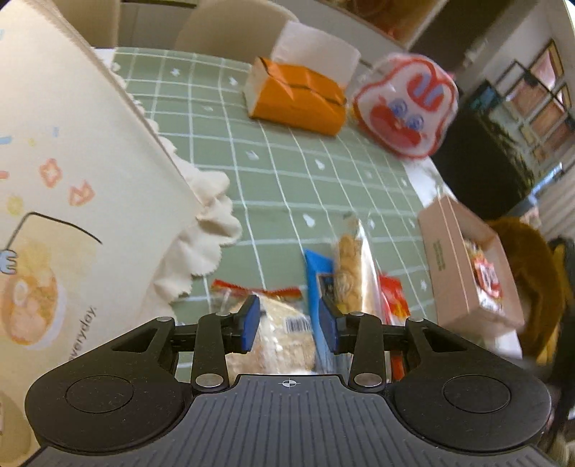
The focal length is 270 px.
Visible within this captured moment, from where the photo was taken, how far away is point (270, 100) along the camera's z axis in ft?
1.11

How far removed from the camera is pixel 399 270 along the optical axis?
0.33 m

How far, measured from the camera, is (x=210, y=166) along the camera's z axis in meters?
0.28

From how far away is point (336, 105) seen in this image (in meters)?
0.39

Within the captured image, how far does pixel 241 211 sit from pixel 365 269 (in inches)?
5.22

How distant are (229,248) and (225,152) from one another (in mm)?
129

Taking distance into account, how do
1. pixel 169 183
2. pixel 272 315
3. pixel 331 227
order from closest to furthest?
pixel 169 183
pixel 272 315
pixel 331 227

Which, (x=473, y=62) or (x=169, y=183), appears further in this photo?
(x=473, y=62)

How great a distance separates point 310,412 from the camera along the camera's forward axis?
0.163 ft

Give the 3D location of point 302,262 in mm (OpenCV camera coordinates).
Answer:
(14, 25, 264)

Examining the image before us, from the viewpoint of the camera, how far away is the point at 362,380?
2.37 inches

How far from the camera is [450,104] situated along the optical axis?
421mm

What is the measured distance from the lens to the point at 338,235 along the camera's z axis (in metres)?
0.31

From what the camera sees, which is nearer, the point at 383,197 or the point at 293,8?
the point at 383,197

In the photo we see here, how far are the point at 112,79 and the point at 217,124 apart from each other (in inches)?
8.72

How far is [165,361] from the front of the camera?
7.1cm

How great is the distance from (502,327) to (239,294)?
40.5 cm

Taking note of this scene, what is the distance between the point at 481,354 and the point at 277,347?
0.490 feet

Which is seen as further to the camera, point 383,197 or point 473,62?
point 473,62

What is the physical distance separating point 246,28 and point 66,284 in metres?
0.94

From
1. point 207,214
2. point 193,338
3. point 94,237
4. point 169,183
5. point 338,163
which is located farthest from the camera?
point 338,163

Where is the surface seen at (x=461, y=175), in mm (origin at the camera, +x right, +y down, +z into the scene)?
(1462, -513, 1871)

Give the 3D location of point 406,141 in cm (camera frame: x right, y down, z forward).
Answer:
(24.2, -19.4, 48.4)
